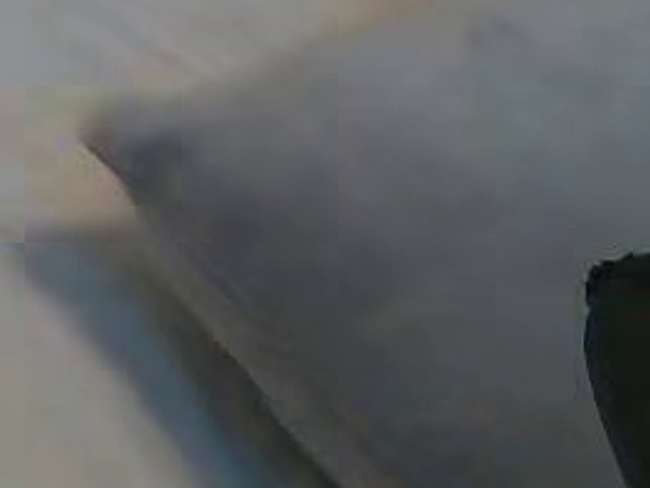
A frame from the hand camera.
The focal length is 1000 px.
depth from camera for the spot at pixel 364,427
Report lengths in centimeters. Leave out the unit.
25.6
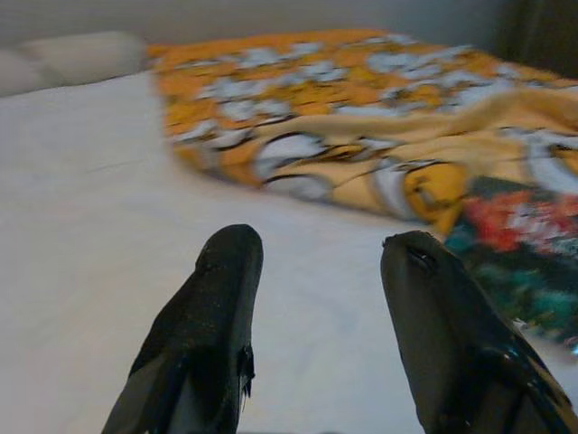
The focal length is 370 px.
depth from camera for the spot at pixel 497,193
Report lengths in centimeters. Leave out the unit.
43.9
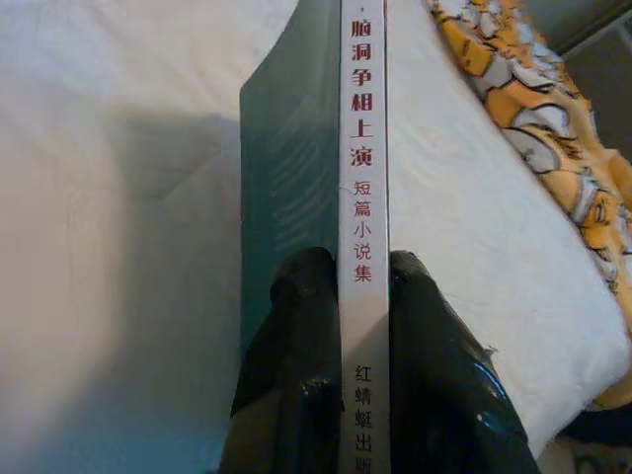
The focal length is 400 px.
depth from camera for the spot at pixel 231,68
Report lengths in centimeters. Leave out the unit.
26.4
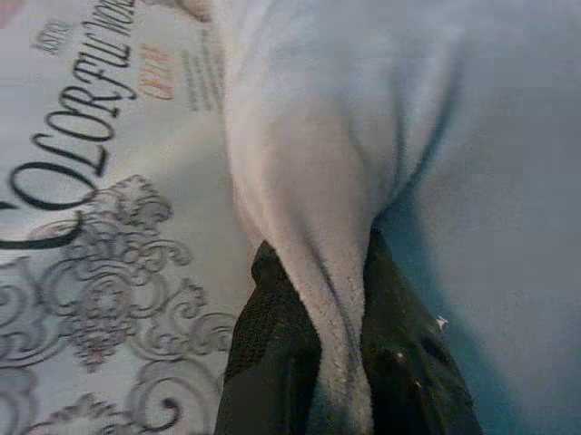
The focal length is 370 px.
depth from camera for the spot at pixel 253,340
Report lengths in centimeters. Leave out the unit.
6.2
